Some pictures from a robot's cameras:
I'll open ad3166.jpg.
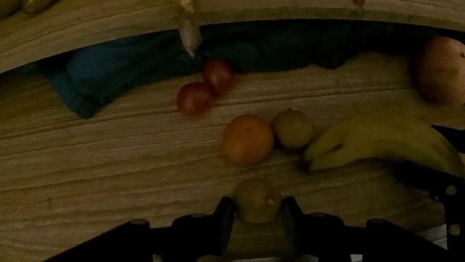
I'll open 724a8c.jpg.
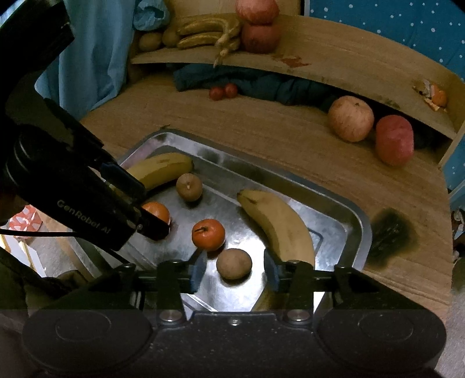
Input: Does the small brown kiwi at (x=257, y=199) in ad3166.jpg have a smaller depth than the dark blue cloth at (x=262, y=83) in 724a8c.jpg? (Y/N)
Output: Y
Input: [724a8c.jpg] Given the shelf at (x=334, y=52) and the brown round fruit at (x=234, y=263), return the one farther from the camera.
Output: the shelf
